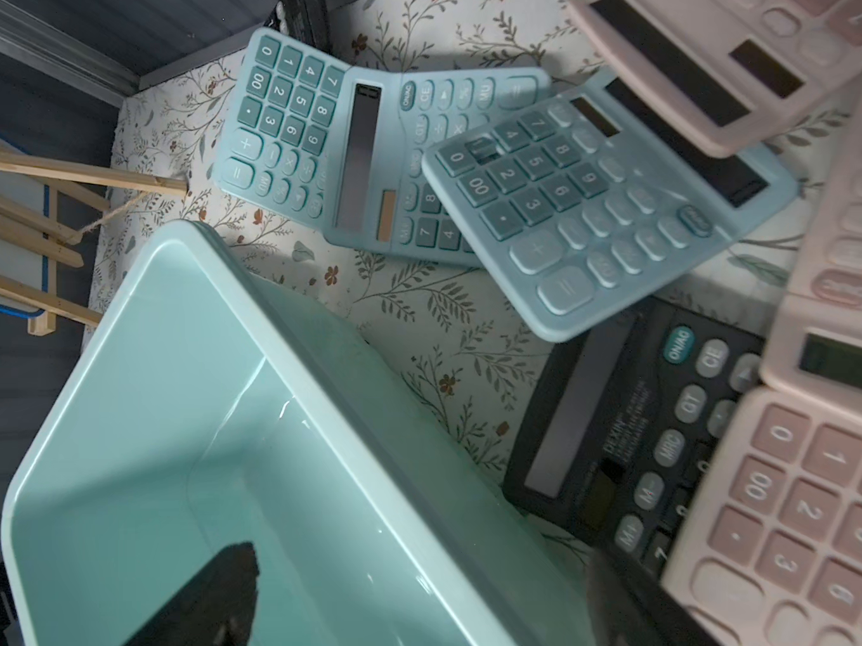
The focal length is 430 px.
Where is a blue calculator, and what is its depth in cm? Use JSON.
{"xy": [590, 206], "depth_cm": 20.5}
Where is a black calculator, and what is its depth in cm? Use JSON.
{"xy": [632, 404], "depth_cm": 21.4}
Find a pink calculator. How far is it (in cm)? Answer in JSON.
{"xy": [729, 35], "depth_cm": 20.7}
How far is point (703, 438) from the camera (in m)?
0.201
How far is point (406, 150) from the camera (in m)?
0.300
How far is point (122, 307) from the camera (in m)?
0.225
